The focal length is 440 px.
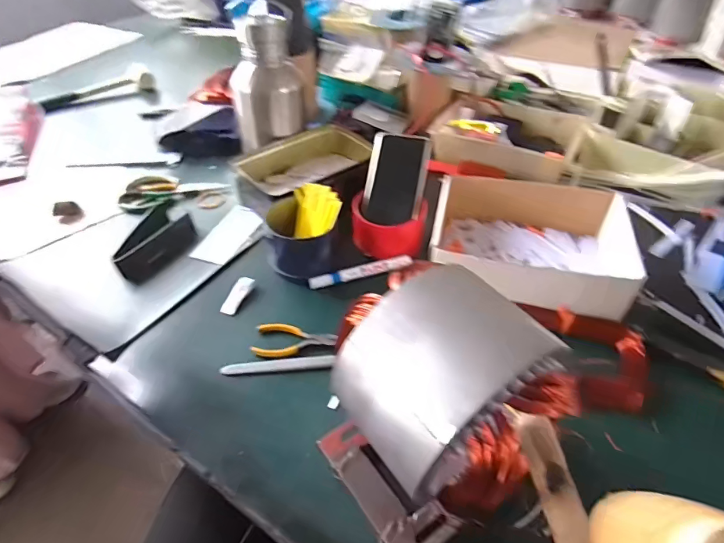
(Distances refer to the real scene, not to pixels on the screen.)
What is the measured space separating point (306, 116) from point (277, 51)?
0.430 ft

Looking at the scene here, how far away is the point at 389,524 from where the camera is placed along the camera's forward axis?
0.37 metres

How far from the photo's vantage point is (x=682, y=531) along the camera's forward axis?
0.19m

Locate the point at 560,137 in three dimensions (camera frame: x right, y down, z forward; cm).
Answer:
(38.0, -25.7, 84.9)

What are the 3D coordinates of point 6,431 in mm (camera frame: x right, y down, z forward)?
(-1006, 452, 1251)

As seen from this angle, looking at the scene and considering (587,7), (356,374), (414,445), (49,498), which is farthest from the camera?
(587,7)

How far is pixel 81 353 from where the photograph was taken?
1.767 feet

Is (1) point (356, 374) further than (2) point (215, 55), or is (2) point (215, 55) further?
(2) point (215, 55)

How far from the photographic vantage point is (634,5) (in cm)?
130.1

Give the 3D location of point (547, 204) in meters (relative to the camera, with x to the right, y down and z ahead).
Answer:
(0.299, -0.108, 0.713)

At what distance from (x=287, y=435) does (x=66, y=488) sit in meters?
1.07

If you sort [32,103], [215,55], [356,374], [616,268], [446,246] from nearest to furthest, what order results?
[356,374] < [616,268] < [446,246] < [32,103] < [215,55]

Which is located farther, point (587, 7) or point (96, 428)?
point (587, 7)

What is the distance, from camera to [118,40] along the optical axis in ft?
4.92

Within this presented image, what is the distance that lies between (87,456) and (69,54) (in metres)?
1.23

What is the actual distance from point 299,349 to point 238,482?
156mm

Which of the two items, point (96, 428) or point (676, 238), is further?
point (96, 428)

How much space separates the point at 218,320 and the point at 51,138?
71.8cm

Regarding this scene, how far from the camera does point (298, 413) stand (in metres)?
0.47

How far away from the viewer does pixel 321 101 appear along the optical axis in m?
1.01

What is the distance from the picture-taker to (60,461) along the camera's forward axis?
1205 millimetres

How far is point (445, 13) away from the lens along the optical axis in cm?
78.8

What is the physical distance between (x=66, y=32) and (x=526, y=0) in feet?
4.85
